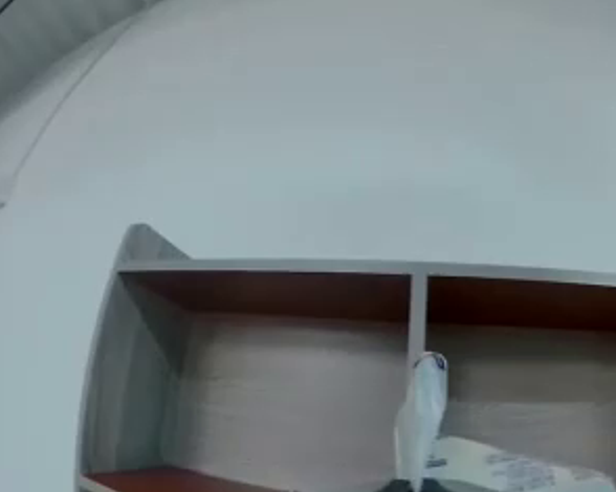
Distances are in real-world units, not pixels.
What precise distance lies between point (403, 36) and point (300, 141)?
0.374 m

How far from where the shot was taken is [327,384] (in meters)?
0.329

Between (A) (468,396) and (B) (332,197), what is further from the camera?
(B) (332,197)

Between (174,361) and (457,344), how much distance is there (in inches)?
13.61

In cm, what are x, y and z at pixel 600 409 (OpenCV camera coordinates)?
(30.5, 16.3, 20.9)

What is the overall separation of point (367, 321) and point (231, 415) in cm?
19.7

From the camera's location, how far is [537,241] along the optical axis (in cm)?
33.3

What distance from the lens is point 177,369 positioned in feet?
1.285

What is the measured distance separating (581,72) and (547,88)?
0.430 ft

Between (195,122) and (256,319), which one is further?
(195,122)

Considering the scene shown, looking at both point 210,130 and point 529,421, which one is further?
point 210,130

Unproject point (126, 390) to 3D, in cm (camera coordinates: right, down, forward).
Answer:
(-20.5, 14.1, 32.1)

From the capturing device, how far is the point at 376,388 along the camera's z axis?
30.8 cm

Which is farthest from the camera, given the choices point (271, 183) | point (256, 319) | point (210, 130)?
point (210, 130)

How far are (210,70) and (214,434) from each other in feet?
2.620

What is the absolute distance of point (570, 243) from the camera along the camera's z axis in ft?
1.039

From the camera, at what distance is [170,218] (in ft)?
1.810

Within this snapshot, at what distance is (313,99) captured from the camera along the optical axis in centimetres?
59.8

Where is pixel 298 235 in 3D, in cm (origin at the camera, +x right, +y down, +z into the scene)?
(-1.3, -1.4, 44.6)

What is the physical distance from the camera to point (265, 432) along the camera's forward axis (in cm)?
32.5

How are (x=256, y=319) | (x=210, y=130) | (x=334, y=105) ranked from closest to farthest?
(x=256, y=319) → (x=334, y=105) → (x=210, y=130)

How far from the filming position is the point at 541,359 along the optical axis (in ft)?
0.858

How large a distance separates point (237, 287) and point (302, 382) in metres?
0.126
